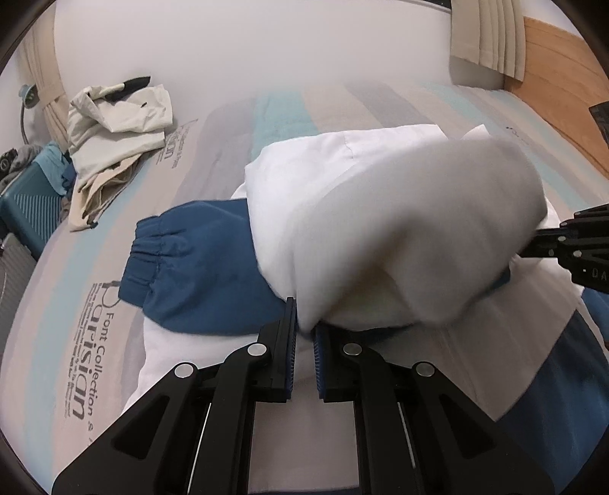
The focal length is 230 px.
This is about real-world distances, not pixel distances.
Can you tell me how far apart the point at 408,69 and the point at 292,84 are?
0.489 m

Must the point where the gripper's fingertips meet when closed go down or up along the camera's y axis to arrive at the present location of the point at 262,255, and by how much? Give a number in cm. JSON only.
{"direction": "up", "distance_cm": 3.2}

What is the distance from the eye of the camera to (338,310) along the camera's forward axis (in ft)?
0.323

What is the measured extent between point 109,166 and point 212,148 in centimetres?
32.7

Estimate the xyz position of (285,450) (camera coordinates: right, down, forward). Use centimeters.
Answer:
(-1.0, 12.1, 10.4)

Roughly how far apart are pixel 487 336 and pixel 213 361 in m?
0.198

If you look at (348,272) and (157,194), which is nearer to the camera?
(348,272)

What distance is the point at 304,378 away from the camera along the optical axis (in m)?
0.136

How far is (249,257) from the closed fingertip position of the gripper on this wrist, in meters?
0.063

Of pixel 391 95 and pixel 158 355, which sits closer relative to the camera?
pixel 158 355

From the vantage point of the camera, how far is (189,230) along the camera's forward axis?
0.609ft

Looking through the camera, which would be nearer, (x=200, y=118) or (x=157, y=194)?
(x=157, y=194)

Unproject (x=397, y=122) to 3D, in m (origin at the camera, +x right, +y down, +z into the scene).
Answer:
(0.221, -0.300, 0.451)

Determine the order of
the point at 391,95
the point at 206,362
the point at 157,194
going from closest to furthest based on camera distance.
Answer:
the point at 206,362 → the point at 157,194 → the point at 391,95

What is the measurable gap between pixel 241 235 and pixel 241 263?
0.085 ft

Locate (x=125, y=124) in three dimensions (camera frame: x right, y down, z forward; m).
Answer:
(-0.518, -0.370, 0.459)

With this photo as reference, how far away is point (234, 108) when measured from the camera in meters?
0.609

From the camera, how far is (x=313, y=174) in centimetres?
20.1

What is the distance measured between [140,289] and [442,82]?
1.207 metres

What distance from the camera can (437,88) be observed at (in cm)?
61.3

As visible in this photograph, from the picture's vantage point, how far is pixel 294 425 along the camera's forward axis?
0.381 ft

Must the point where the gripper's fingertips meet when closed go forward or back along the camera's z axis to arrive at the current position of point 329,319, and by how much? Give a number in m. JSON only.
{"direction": "back", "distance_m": 0.031}

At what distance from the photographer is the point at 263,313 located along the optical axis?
15.1 cm

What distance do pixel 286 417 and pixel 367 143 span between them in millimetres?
272

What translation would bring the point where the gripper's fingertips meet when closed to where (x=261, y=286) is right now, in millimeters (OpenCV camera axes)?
(-28, -11, 29)

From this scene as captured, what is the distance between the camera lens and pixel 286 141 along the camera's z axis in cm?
24.9

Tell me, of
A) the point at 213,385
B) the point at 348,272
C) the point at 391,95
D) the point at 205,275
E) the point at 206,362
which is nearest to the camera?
the point at 213,385
